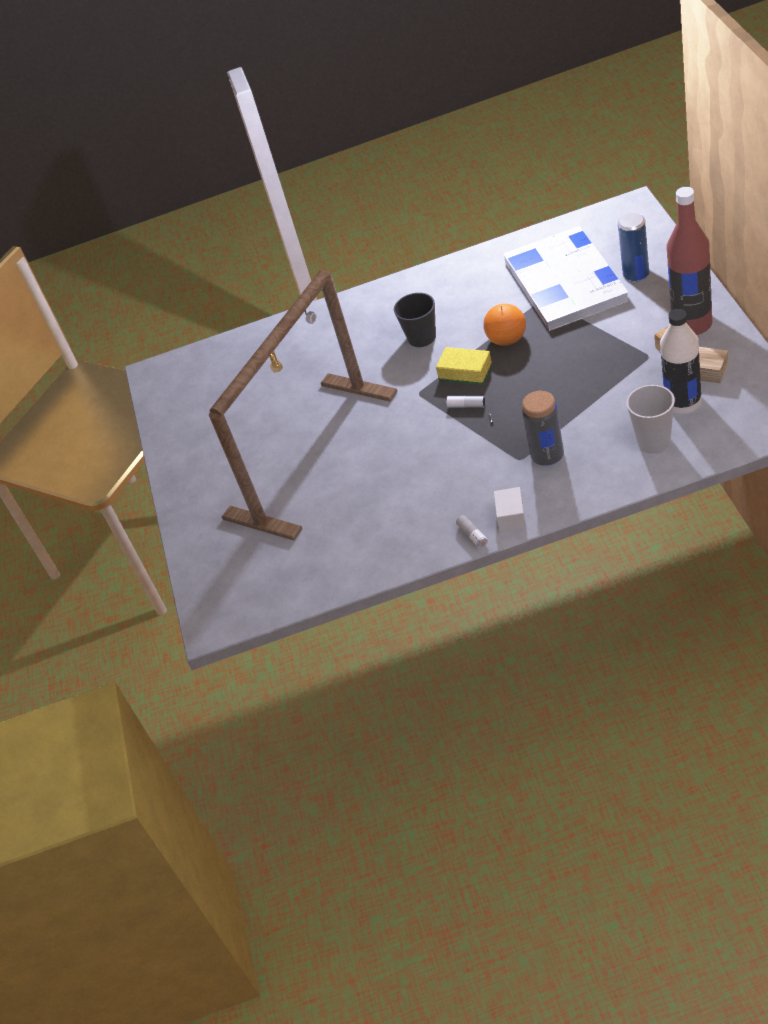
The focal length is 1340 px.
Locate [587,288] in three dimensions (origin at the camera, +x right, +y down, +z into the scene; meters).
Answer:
(0.403, -0.443, 2.664)

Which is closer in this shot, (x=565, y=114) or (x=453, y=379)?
(x=453, y=379)

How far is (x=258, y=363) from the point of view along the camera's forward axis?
90.63 inches

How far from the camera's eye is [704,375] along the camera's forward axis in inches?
96.47

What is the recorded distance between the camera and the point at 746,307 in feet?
9.339

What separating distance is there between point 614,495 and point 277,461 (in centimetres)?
64.8

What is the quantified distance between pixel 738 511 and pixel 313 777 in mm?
1263

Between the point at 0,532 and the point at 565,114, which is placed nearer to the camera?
the point at 0,532

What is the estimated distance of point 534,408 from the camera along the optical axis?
231.0 centimetres

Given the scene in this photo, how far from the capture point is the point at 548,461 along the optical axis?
238.7 centimetres

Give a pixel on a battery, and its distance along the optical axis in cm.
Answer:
(465, 401), 253.0 cm

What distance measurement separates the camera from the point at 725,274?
9.526 ft

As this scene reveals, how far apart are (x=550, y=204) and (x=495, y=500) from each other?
2.366 meters

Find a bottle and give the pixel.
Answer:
(681, 363)

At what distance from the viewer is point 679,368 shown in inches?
92.05

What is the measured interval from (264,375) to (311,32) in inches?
89.95

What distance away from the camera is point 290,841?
10.030 ft

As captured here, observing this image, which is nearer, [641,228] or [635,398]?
[635,398]

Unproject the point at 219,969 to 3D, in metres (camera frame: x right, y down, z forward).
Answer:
(-0.330, 0.919, 2.701)
